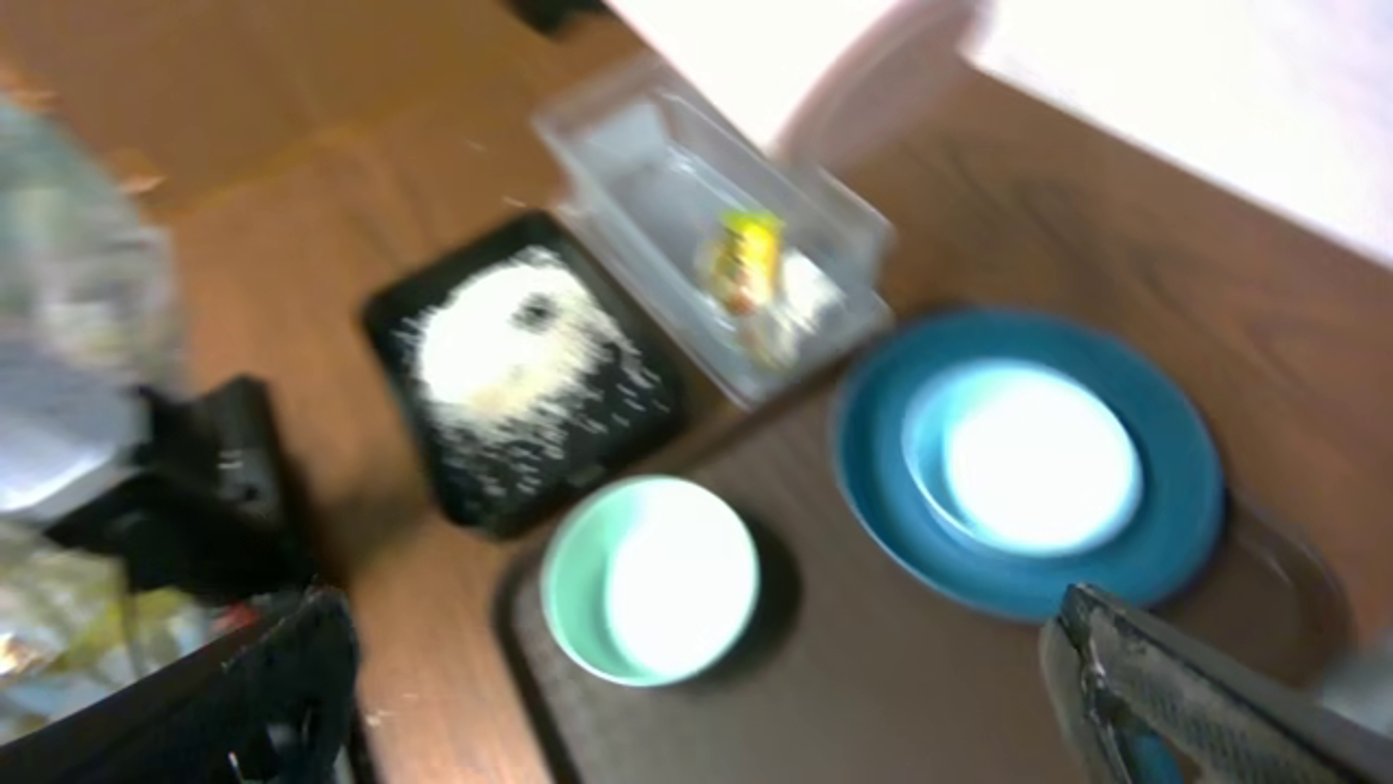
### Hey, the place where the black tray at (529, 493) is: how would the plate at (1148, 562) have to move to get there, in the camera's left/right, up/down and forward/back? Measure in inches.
13.8 inches left; 0.7 inches up; 5.2 inches forward

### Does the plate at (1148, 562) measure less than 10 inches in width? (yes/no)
yes

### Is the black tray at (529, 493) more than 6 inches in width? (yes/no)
yes

